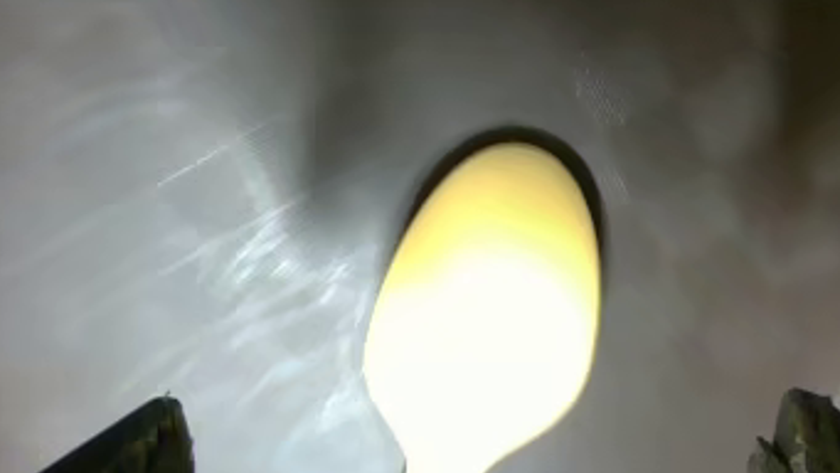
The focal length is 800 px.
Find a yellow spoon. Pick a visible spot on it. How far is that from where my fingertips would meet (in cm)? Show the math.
Where the fingertips would meet: pixel (463, 464), depth ≈ 9.5 cm
Yellow spoon: pixel (486, 306), depth ≈ 11.6 cm
Ahead = object depth - fingertip depth = 11.6 - 9.5 = 2.1 cm
Right of the fingertips ≈ 0.3 cm
Down from the fingertips ≈ -1.5 cm
Distance = √(ahead² + right² + down²) = √(2.1² + 0.3² + (-1.5)²) = 2.6 cm
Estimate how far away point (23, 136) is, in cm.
11.7
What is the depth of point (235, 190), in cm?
12.0
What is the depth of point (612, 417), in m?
0.136
